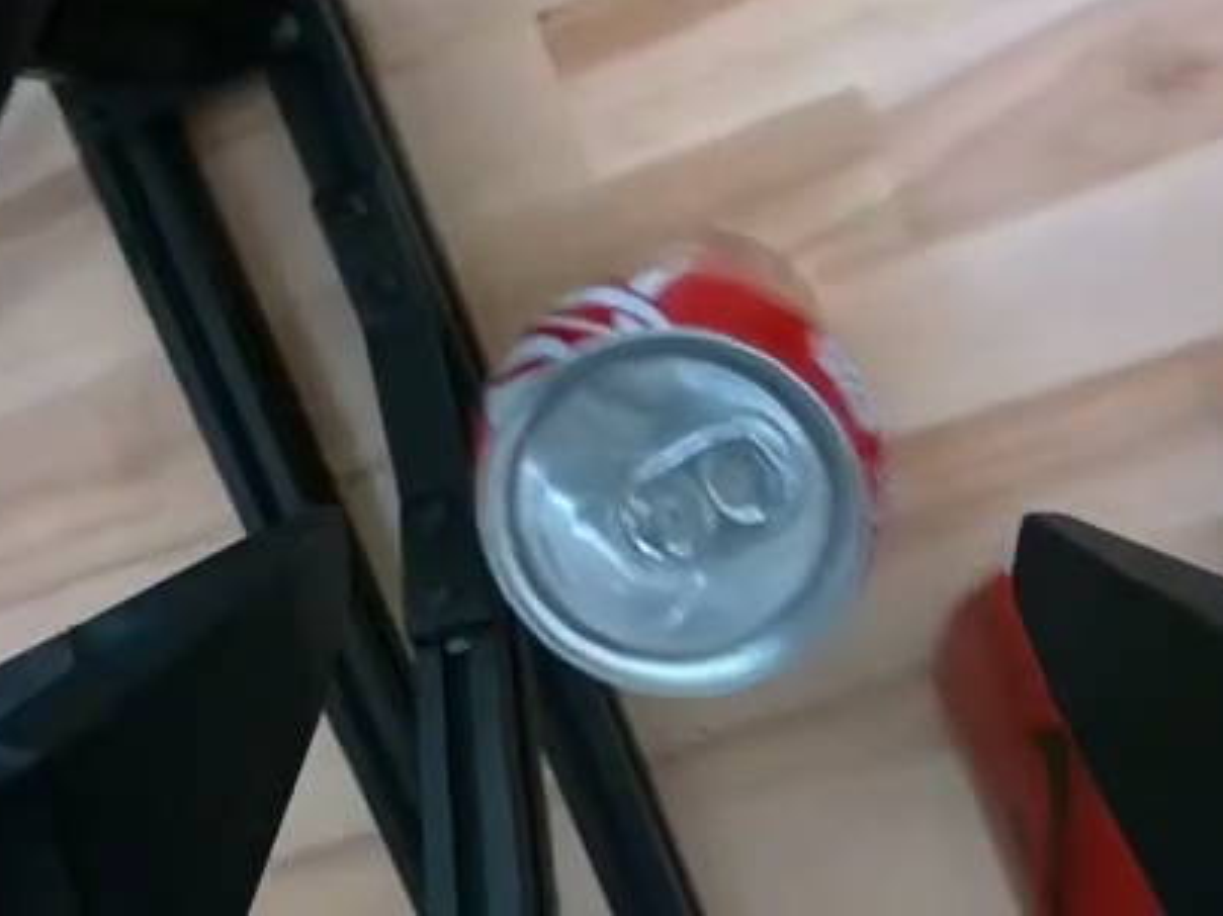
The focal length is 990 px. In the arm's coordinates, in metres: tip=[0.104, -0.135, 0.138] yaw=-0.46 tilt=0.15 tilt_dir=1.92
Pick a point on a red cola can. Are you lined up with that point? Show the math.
Red cola can: at (684, 441)
Where the gripper would land: (691, 460)
Error right in the picture ≈ -0.001 m
Error up in the picture ≈ 0.003 m
Picture right, in the arm's axes = (cos(yaw), sin(yaw)) = (cos(-0.46), sin(-0.46)) = (0.896, -0.444)
Picture up, in the arm's axes = (-sin(yaw), cos(yaw)) = (0.444, 0.896)
Move = error right * picture right + error up * picture up = -0.001 * (0.896, -0.444) + 0.003 * (0.444, 0.896) = (0.000, 0.003) m
Target = tip + move = (0.104, -0.135) + (0.000, 0.003) = (0.104, -0.132) m
Distance to move = sqrt(0.000^2 + 0.003^2) = 0.003 m
Lined up (within 0.02 m)? 0.003 < 0.02, so yes
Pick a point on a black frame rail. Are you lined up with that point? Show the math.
Black frame rail: at (441, 717)
Where the gripper would land: (691, 460)
Error right in the picture ≈ -0.051 m
Error up in the picture ≈ -0.071 m
Picture right, in the arm's axes = (cos(yaw), sin(yaw)) = (cos(-0.46), sin(-0.46)) = (0.896, -0.444)
Picture up, in the arm's axes = (-sin(yaw), cos(yaw)) = (0.444, 0.896)
Move = error right * picture right + error up * picture up = -0.051 * (0.896, -0.444) + (-0.071) * (0.444, 0.896) = (-0.077, -0.041) m
Target = tip + move = (0.104, -0.135) + (-0.077, -0.041) = (0.027, -0.176) m
Distance to move = sqrt((-0.077)^2 + (-0.041)^2) = 0.087 m
Lined up (within 0.02 m)? 0.087 >= 0.02, so no
